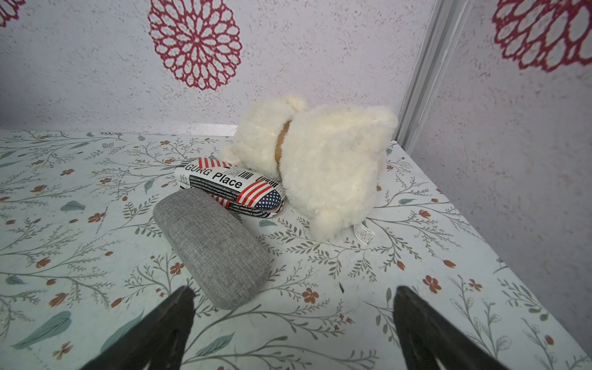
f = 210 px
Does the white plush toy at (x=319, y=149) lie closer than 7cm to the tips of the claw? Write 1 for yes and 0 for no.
0
